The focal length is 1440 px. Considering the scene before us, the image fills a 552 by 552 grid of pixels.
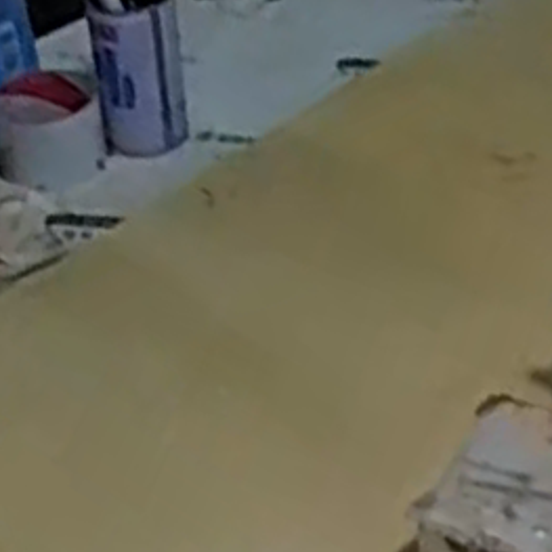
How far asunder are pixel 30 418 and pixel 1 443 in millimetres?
26

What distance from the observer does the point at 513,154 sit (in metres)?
1.051

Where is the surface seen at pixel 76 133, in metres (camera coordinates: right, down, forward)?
(-0.143, -0.102, 1.040)

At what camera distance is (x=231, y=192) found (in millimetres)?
997

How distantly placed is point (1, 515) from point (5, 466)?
0.032m

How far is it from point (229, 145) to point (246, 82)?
0.093m

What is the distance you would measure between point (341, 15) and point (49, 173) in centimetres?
31.3

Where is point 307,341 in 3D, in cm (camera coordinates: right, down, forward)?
(1.9, 3.9, 85.6)

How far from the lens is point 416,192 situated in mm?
1007

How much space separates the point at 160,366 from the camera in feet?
2.714

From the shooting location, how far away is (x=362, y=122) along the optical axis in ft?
3.539

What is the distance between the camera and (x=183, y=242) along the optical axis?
0.938 meters

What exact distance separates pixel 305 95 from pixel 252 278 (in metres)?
0.251

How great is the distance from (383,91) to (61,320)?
0.362m

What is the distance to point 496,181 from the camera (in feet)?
3.351

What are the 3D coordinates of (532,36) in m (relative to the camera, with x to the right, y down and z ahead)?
(0.205, -0.191, 1.169)

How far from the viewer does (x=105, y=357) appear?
0.838m

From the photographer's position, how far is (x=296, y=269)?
92.0 cm
